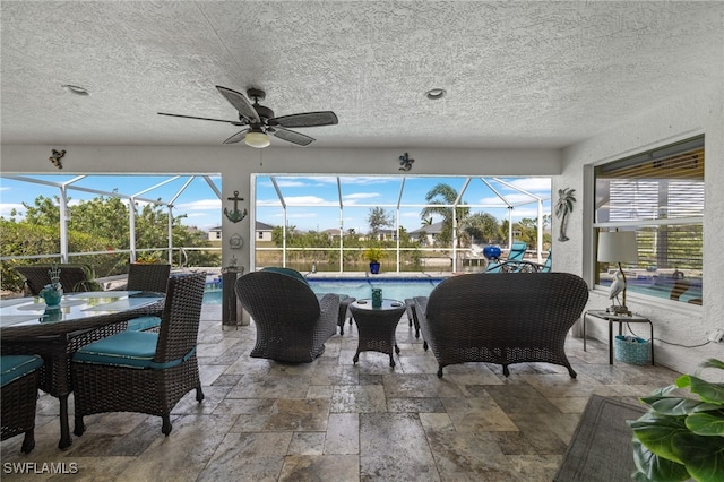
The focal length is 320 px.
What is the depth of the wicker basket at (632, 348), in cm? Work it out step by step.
Endpoints: (614, 350), (650, 350)
True size: about 35.2 cm
Apparent size = 650 - 614 = 36 px
Distance = focal length * true size / apparent size = 320 * 35.2 / 36 = 312.9 cm
